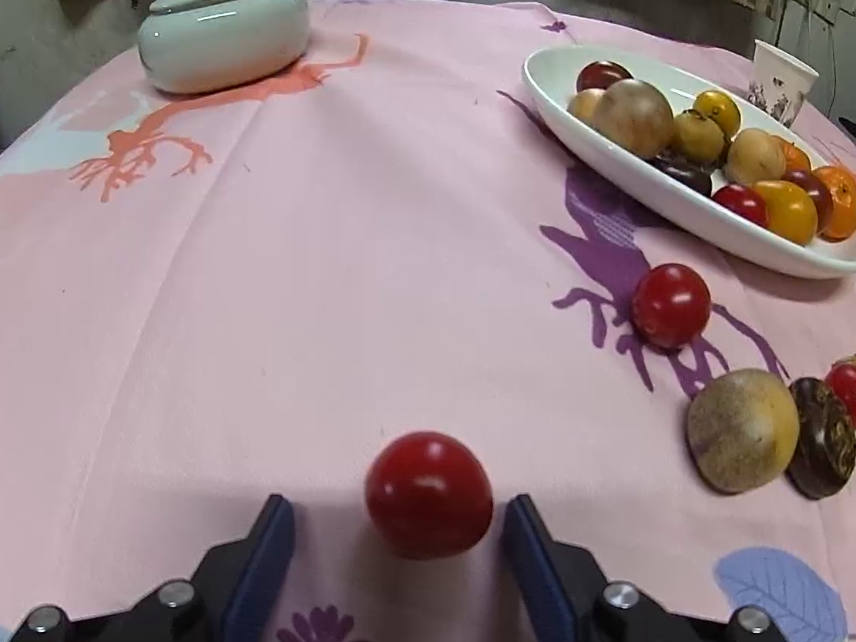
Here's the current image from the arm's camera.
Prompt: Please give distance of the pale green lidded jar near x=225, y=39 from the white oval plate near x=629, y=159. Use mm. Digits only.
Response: 272

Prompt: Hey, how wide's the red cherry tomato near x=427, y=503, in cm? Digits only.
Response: 2.9

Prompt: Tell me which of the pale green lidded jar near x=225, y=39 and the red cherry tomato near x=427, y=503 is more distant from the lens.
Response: pale green lidded jar

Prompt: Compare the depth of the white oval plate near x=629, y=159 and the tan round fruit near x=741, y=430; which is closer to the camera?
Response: tan round fruit

